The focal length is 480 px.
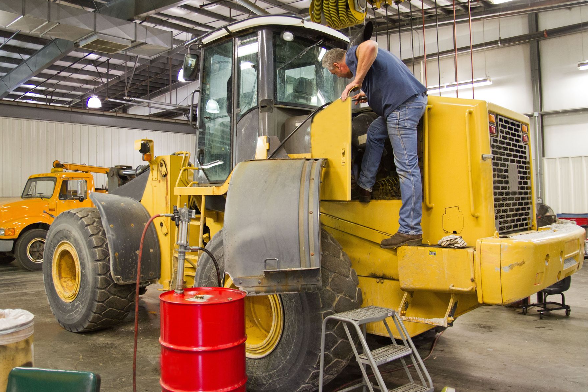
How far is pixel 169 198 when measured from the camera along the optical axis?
498 centimetres

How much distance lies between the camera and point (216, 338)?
266 centimetres

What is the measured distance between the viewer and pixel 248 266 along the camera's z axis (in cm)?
282

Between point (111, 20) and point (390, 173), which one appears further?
point (111, 20)

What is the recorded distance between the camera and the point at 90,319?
4757 millimetres

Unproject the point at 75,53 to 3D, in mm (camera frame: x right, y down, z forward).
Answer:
(-6836, -4472, 15168)

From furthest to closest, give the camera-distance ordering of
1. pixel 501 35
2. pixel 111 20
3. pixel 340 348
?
1. pixel 501 35
2. pixel 111 20
3. pixel 340 348

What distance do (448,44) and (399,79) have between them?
11745mm

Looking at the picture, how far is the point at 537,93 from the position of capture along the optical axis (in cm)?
1283

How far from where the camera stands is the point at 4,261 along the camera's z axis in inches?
461

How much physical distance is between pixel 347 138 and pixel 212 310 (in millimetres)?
1374

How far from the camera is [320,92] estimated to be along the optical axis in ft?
13.6

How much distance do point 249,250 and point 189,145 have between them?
16.7m

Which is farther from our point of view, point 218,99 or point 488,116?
point 218,99

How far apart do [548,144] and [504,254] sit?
470 inches

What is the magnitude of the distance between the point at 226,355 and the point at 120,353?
217 centimetres

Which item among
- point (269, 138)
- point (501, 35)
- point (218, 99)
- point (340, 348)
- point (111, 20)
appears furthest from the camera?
point (501, 35)

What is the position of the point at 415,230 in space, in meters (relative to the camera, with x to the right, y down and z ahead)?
(0.77, 0.22, 3.06)

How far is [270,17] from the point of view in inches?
155

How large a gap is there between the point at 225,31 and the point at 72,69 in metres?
15.3

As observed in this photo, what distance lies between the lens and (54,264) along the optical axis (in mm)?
5239

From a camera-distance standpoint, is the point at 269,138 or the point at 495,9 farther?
the point at 495,9

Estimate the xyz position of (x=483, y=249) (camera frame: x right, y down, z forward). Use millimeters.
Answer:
(1097, 308, 2770)
